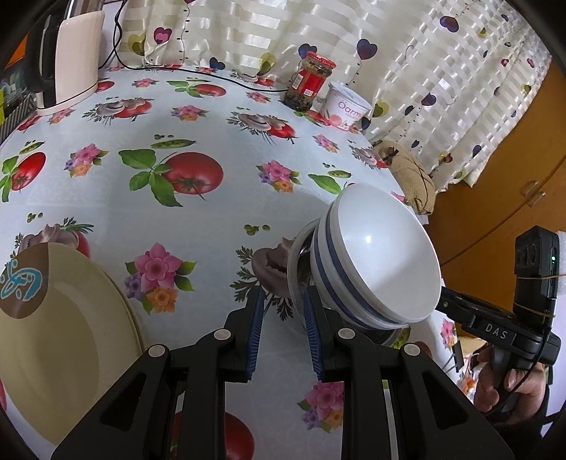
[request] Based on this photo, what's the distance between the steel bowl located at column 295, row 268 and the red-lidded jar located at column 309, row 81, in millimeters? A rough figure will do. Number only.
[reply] 388
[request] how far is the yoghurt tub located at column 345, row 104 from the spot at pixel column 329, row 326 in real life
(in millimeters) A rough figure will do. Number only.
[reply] 459
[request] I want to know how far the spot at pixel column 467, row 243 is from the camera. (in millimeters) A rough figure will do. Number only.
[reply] 699
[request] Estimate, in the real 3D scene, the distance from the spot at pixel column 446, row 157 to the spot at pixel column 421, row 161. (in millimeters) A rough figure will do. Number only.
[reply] 124
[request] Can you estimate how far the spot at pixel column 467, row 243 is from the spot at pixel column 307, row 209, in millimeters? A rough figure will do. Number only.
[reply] 912
